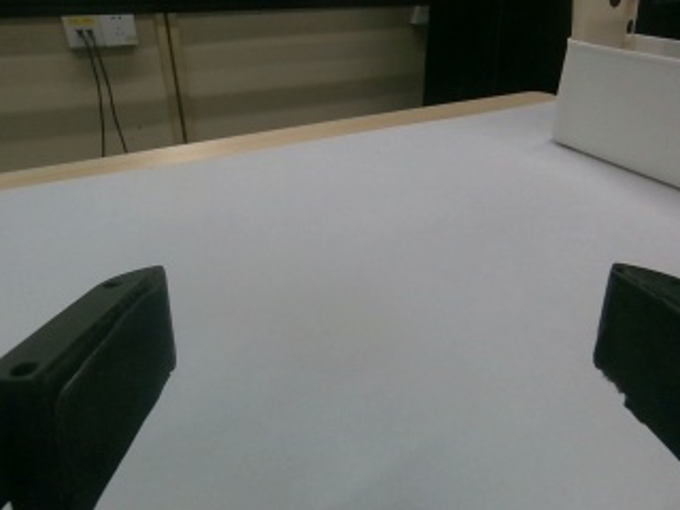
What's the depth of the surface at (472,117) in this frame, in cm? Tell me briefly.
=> Looks like 51.2 cm.
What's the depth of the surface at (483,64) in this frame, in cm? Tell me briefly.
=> Looks like 135.1 cm.
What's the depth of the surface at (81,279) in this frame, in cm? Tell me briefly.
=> Looks like 25.6 cm.
